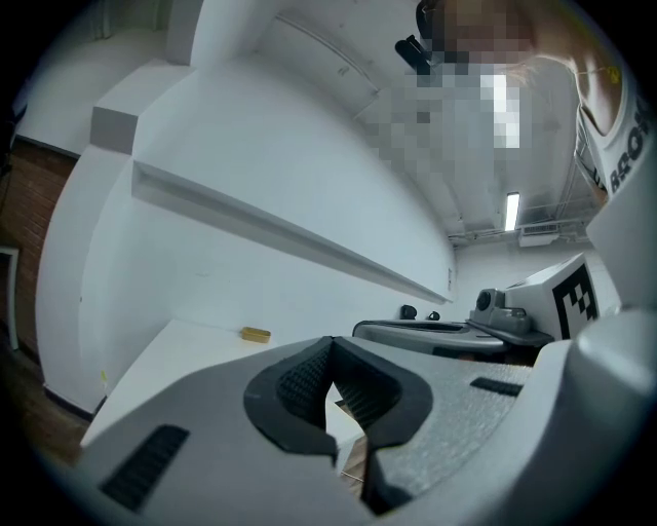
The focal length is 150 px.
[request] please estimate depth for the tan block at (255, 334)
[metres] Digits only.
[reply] 0.782
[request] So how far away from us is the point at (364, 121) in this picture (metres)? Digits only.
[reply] 1.531
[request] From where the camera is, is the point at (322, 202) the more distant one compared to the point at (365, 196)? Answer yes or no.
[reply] No
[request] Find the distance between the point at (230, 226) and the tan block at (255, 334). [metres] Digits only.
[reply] 0.665
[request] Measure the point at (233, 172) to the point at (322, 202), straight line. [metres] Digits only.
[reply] 0.633
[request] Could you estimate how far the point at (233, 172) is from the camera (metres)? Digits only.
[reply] 0.736
